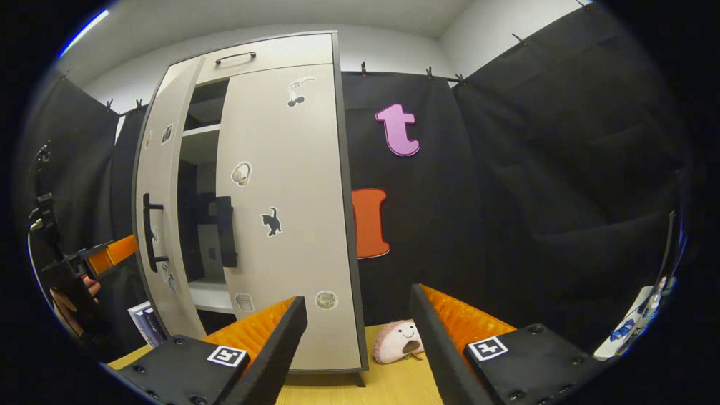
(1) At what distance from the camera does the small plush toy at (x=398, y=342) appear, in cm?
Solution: Depth: 69.0 cm.
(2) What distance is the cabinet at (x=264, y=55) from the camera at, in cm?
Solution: That's 45.2 cm.
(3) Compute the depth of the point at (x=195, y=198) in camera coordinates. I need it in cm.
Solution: It's roughly 68.6 cm from the lens.
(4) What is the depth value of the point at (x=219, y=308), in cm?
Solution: Around 40.2 cm.
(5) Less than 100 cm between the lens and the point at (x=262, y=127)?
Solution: yes
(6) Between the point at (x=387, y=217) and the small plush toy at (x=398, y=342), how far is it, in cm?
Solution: About 59.2 cm.
